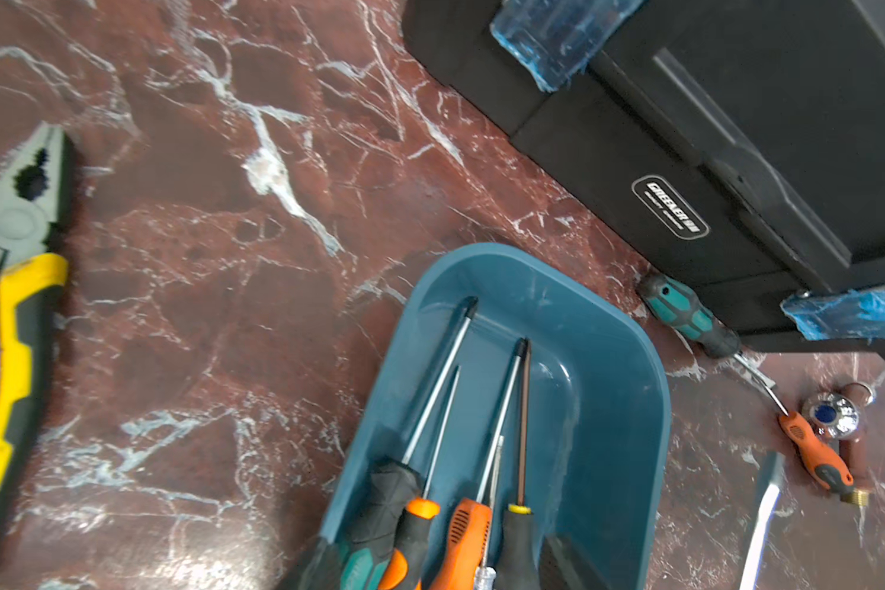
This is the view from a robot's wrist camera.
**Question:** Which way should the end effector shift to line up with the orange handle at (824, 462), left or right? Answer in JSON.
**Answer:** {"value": "right"}

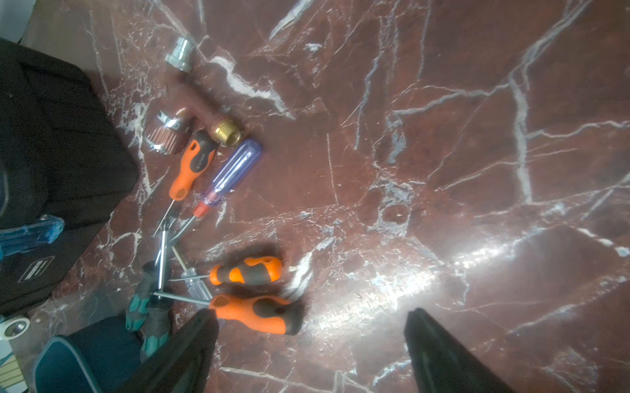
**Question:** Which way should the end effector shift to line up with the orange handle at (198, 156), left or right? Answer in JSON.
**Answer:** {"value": "left"}

